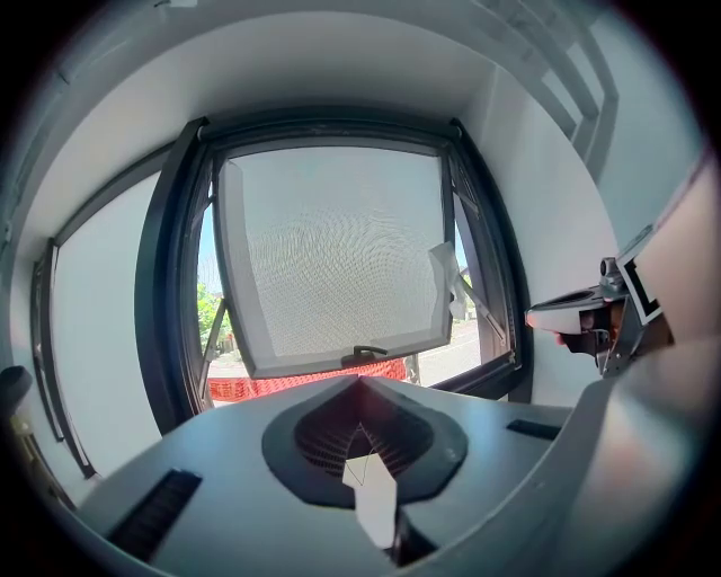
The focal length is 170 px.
Does the surface at 233,318 sit beyond the 67 cm mark from the camera? True or false?
False

Does the surface at 286,216 sit beyond the 70 cm mark from the camera? True or false?
False

Does the surface at 294,170 sit beyond the 70 cm mark from the camera? True or false?
False

Does the surface at 328,172 sit beyond the 30 cm mark from the camera? True or false?
True

Does the surface at 239,310 sit beyond the 100 cm mark from the camera? True or false?
False

Does the surface at 370,242 sit beyond the 25 cm mark from the camera? True or false?
True

Find the distance between the surface at 327,159 and the camera. I need it in centimetres.
I'd say 47.1 cm.

